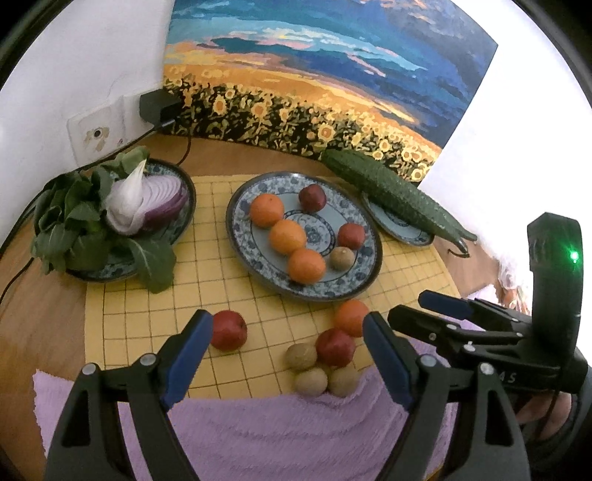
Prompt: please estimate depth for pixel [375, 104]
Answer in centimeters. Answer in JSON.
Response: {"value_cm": 27.2}

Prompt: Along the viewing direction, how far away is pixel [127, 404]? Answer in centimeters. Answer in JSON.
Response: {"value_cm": 10.6}

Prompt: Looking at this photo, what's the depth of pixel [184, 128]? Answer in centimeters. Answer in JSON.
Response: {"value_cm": 30.9}

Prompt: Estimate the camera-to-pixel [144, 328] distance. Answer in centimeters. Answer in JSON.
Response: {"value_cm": 15.2}

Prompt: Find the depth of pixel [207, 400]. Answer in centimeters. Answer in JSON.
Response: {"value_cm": 13.1}

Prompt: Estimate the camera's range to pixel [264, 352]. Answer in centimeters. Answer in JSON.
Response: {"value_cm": 16.9}

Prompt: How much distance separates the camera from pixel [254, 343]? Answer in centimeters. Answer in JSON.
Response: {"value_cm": 17.2}

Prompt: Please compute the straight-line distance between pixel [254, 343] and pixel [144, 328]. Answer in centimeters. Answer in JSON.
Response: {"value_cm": 9.3}

